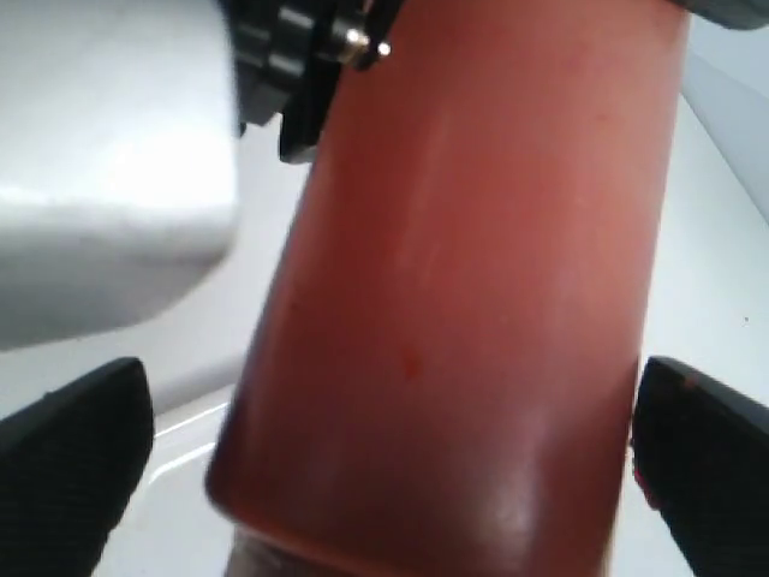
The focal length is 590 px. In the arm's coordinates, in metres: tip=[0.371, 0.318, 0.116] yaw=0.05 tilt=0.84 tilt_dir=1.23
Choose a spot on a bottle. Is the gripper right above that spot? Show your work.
Bottle: at (455, 301)
Spot straight below the gripper: (391, 429)
Gap right in the image ≈ -0.007 m (measured in the arm's xy plane; from this camera angle, the point appears right of the landing spot)
Gap up in the image ≈ 0.013 m
Image right, in the arm's axes = (cos(yaw), sin(yaw)) = (cos(0.05), sin(0.05)) = (0.999, 0.050)
Image up, in the arm's axes = (-sin(yaw), cos(yaw)) = (-0.050, 0.999)
Move = gap right * image right + gap up * image up = -0.007 * (0.999, 0.050) + 0.013 * (-0.050, 0.999) = (-0.008, 0.013) m
New position = tip + move = (0.371, 0.318) + (-0.008, 0.013) = (0.363, 0.331) m
Distance to move = sqrt((-0.008)^2 + 0.013^2) = 0.015 m
Lined up (within 0.02 m)? 0.015 < 0.02, so yes
